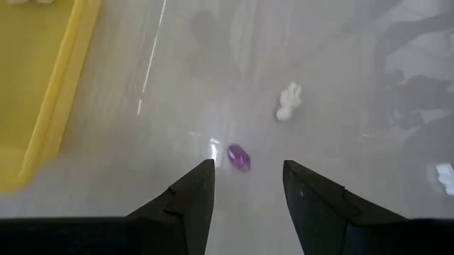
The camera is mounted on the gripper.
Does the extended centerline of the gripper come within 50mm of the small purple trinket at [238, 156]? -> yes
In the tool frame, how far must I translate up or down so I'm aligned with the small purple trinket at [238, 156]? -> The gripper should go 2.9cm down.
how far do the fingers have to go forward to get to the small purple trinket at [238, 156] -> Around 7.2cm forward.
